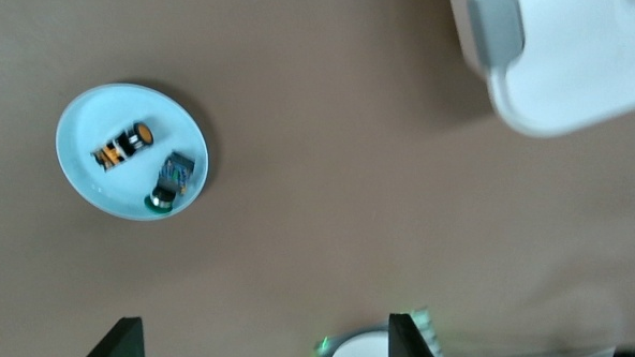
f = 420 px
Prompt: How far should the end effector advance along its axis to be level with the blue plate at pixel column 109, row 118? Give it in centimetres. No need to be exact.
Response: 36

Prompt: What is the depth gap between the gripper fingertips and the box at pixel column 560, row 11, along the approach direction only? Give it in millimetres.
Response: 181

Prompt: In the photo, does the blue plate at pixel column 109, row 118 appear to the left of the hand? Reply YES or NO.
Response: YES

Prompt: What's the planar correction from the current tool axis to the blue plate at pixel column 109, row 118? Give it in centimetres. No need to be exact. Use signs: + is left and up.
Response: [22, 9]

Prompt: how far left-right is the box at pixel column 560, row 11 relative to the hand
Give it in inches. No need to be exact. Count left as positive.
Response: -9

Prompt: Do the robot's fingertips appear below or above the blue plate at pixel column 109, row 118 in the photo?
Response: below

